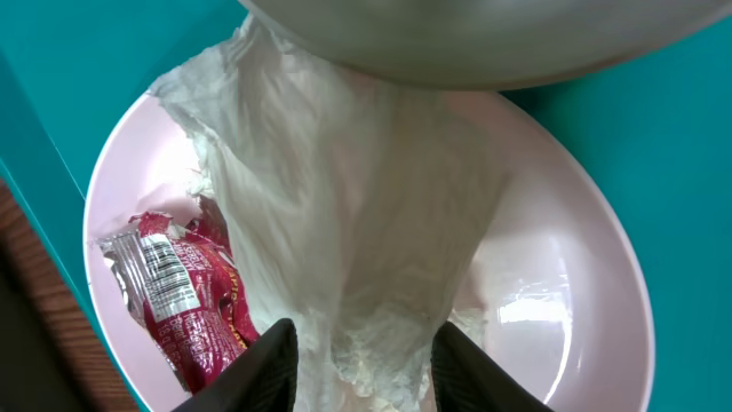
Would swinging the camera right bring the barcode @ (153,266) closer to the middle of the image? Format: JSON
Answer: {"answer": "no"}
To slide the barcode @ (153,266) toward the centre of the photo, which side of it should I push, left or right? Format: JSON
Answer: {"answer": "left"}
